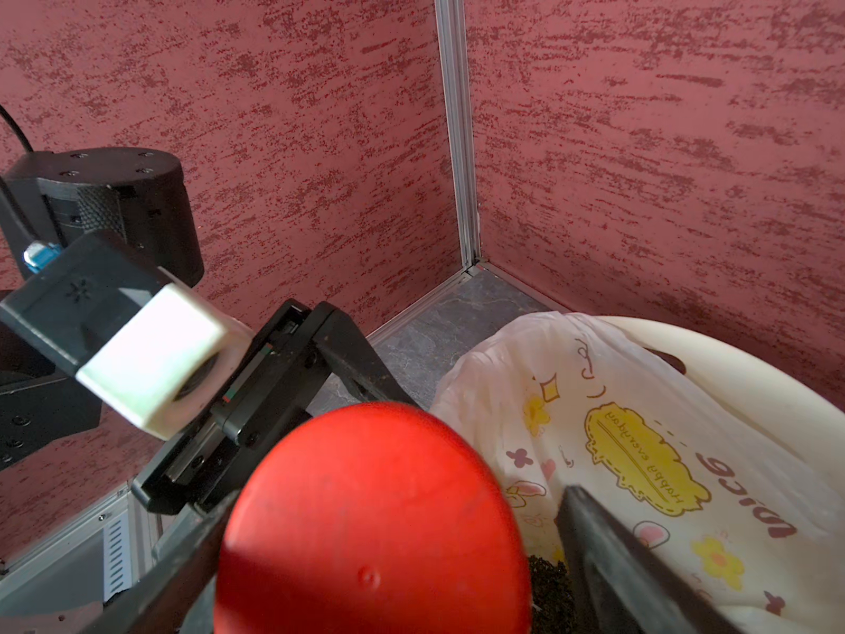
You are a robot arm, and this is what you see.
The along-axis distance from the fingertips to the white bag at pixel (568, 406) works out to 18.0cm.
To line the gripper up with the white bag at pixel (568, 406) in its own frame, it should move 14.2cm right and 11.9cm down.
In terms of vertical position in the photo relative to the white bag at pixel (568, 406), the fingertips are further down.
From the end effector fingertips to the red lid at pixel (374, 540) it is 2.6cm.
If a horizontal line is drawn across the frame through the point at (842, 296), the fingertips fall below it.
